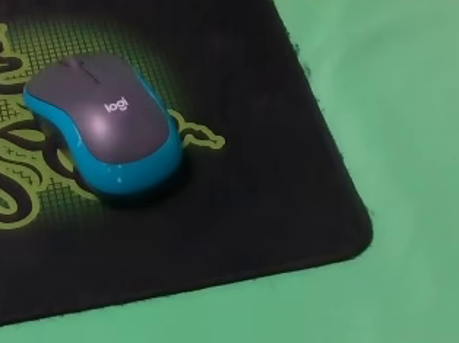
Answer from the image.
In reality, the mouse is 52 mm wide.
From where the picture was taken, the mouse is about 417 mm away.
